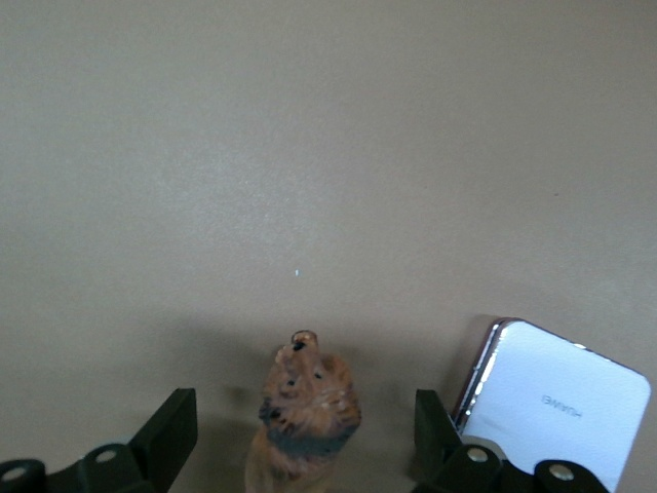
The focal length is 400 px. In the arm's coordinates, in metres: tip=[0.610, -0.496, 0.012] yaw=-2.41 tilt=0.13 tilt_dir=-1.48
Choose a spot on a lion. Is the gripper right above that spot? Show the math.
Lion: at (304, 416)
Spot straight below the gripper: (306, 401)
Error right in the image ≈ -0.001 m
Error up in the image ≈ 0.011 m, after correcting for the viewing angle (in raw pixels, the point is below the landing spot)
Image right, in the arm's axes = (cos(yaw), sin(yaw)) = (cos(-2.41), sin(-2.41)) = (-0.744, -0.668)
Image up, in the arm's axes = (-sin(yaw), cos(yaw)) = (0.668, -0.744)
Move = error right × image right + error up × image up = -0.001 × (-0.744, -0.668) + 0.011 × (0.668, -0.744) = (0.008, -0.008) m
Goal = tip + move = (0.610, -0.496) + (0.008, -0.008) = (0.618, -0.504) m
Length of the move = √(0.008² + (-0.008)²) = 0.011 m
Lined up (within 0.02 m)? 0.011 < 0.02, so yes
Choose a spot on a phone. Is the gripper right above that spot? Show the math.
Phone: at (554, 406)
Spot straight below the gripper: (306, 401)
Error right in the image ≈ 0.115 m
Error up in the image ≈ -0.011 m
Image right, in the arm's axes = (cos(yaw), sin(yaw)) = (cos(-2.41), sin(-2.41)) = (-0.744, -0.668)
Image up, in the arm's axes = (-sin(yaw), cos(yaw)) = (0.668, -0.744)
Move = error right × image right + error up × image up = 0.115 × (-0.744, -0.668) + (-0.011) × (0.668, -0.744) = (-0.093, -0.069) m
Goal = tip + move = (0.610, -0.496) + (-0.093, -0.069) = (0.517, -0.565) m
Length of the move = √((-0.093)² + (-0.069)²) = 0.116 m
Lined up (within 0.02 m)? 0.116 ≥ 0.02, so no
